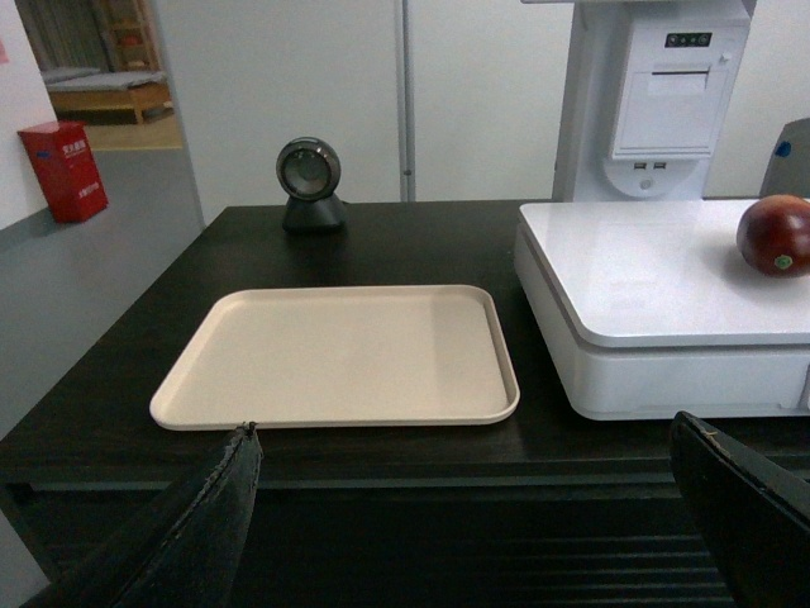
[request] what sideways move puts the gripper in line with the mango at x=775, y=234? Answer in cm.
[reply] right by 26.8cm
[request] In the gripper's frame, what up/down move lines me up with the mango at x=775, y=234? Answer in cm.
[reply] down by 7.5cm
